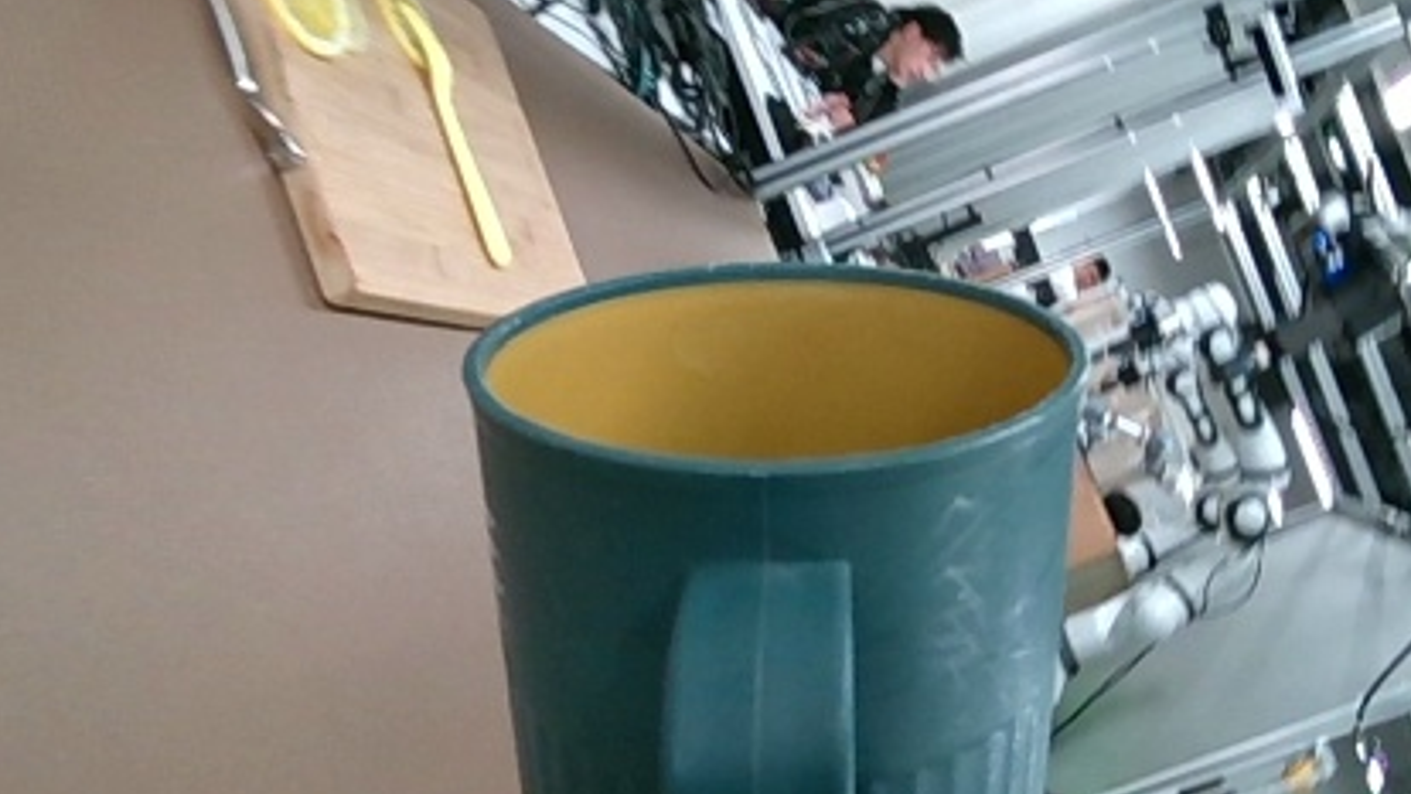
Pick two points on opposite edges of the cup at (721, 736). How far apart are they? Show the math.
True span: about 6.6 cm
Endpoints: (519, 763), (1049, 693)
Apparent span = sqrt((1049 - 519)^2 + (763 - 693)^2) = 535 px
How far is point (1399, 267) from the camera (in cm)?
108.9
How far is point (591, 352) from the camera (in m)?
0.179
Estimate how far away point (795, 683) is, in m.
0.124
